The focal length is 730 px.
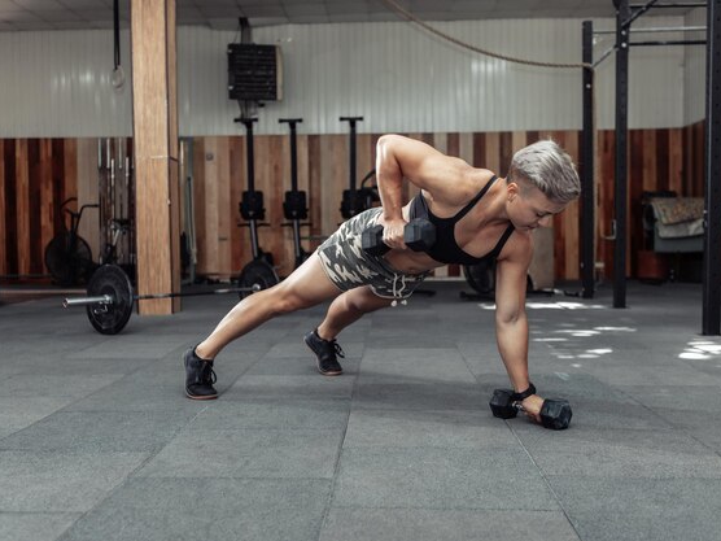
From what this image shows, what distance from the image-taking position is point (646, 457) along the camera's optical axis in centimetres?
173

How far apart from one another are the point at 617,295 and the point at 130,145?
22.3 feet

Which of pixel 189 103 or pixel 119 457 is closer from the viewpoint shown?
pixel 119 457

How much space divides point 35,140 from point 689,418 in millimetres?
9476

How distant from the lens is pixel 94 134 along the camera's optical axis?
9.63 m

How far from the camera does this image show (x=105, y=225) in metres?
9.43

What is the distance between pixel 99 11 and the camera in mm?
8795

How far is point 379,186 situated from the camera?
80.2 inches

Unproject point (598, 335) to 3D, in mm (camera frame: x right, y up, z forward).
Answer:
(1291, -352, 3954)

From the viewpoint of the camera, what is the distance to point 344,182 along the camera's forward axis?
9.45 metres

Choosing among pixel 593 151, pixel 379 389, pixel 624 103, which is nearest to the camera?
pixel 379 389

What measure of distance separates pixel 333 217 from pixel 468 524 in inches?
327

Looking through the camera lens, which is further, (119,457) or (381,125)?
(381,125)

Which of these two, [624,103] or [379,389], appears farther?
[624,103]

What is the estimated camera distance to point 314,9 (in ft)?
29.1

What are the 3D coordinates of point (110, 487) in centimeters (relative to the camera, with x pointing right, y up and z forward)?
(-52, -45, 152)

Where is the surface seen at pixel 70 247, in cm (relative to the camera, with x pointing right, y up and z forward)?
(-339, 27, 845)

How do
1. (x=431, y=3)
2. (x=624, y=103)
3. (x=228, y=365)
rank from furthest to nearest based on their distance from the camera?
(x=431, y=3)
(x=624, y=103)
(x=228, y=365)

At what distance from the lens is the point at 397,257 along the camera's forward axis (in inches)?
84.8

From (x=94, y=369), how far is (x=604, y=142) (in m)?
7.85

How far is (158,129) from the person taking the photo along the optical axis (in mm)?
5203

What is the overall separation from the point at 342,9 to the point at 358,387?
724cm

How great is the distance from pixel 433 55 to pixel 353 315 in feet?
24.3
